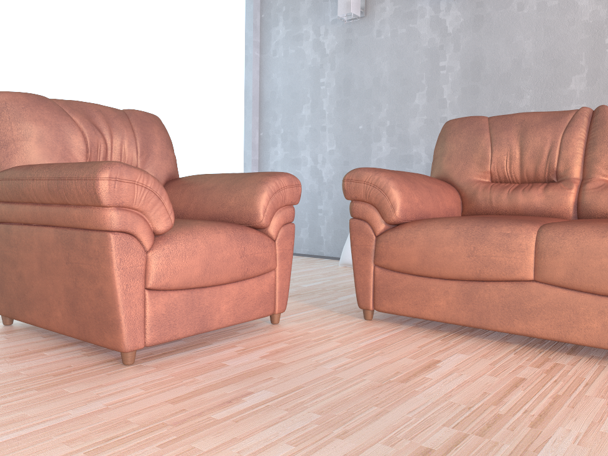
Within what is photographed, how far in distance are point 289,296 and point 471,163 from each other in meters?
1.14

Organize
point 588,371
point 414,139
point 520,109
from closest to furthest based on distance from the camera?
point 588,371, point 520,109, point 414,139

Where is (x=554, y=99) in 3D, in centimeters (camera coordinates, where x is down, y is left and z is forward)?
(-81, -157, 347)

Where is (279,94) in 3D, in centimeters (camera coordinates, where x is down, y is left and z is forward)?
(-117, 22, 484)

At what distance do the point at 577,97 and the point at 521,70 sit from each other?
15.6 inches

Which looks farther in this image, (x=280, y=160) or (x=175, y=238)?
(x=280, y=160)

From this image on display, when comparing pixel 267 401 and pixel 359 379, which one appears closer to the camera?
pixel 267 401

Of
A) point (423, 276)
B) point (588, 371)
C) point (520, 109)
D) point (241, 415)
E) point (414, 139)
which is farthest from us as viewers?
point (414, 139)

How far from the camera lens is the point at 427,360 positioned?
1805 mm

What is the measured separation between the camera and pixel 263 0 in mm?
4911

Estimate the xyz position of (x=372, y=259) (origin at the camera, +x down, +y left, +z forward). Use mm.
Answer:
(134, -285, 2305)

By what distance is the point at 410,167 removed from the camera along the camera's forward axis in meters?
4.09

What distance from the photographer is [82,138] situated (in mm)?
2194

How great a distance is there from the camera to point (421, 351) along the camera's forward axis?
6.23ft

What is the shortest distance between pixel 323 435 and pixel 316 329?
96 cm

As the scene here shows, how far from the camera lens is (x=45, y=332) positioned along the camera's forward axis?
2079mm

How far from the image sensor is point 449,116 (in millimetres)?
3892

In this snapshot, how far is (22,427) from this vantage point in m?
1.25

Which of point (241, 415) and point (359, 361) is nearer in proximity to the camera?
point (241, 415)

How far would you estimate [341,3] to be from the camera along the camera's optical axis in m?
4.20

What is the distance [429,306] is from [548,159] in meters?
0.96

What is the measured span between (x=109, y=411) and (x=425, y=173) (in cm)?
312

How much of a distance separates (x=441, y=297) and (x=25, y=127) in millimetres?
1696
